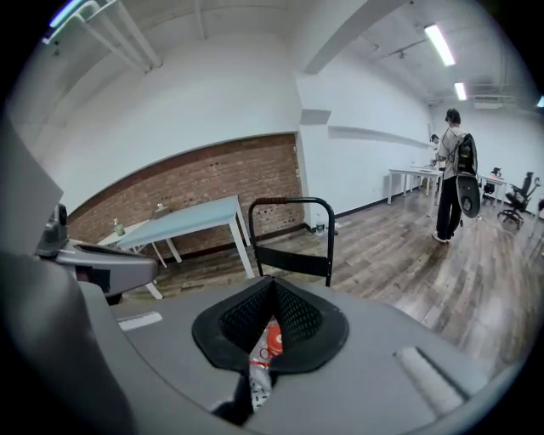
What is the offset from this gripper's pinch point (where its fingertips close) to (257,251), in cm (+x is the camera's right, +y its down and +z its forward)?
(-10.3, 18.8, 72.1)

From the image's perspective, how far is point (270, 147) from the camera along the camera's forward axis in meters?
1.523

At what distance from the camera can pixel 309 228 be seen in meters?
1.820

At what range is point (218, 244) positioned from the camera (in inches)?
67.83

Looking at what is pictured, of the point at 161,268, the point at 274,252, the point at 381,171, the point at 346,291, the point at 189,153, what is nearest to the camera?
the point at 274,252

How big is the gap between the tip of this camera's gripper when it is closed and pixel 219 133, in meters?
1.605

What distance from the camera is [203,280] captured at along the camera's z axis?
123.9cm

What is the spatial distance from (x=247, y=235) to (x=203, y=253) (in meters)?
0.726

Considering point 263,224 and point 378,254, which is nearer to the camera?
point 378,254

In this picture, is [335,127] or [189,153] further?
[335,127]

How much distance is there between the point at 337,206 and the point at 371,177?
3.227 ft

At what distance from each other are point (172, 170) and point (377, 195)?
138.85 inches

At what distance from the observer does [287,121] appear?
1342 millimetres

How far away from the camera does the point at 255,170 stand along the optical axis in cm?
156.6

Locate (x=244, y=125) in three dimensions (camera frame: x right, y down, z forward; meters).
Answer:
(-0.335, -1.035, 1.261)

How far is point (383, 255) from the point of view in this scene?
3.541 ft

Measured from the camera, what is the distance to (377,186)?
2120mm

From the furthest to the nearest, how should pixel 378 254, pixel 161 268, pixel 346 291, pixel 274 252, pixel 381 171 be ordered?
pixel 381 171 > pixel 161 268 > pixel 378 254 > pixel 346 291 > pixel 274 252

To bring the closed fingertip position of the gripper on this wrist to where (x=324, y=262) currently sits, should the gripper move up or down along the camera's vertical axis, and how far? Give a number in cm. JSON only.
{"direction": "down", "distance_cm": 18.3}

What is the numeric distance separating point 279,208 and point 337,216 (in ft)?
3.464

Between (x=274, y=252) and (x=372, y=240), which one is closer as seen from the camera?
(x=274, y=252)

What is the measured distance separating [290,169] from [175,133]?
4.911ft

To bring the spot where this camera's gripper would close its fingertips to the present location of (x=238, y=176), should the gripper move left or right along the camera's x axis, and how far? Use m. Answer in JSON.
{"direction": "left", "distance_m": 0.437}

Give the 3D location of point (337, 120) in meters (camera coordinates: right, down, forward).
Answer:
(0.922, -1.395, 1.491)

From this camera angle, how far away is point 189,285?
46.12 inches

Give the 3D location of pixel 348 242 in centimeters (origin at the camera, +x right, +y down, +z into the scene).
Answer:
(92.7, 33.0, 142.5)

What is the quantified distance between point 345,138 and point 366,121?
0.585m
